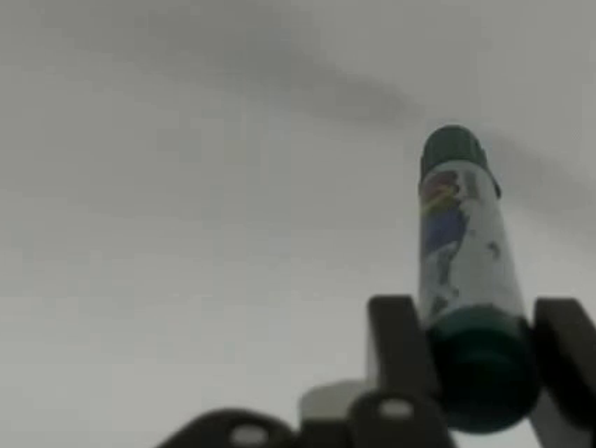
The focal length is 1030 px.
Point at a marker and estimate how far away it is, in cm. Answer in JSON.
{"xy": [467, 294], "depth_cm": 16.6}
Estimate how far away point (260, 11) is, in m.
0.271
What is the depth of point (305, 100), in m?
0.283
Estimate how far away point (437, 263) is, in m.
0.185
